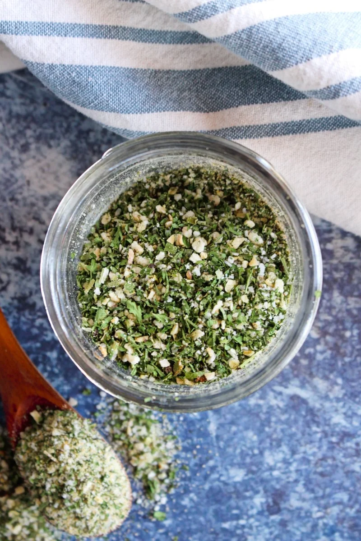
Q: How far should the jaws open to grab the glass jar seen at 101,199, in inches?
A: about 3.1 inches
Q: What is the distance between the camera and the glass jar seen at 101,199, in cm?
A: about 26.6 centimeters
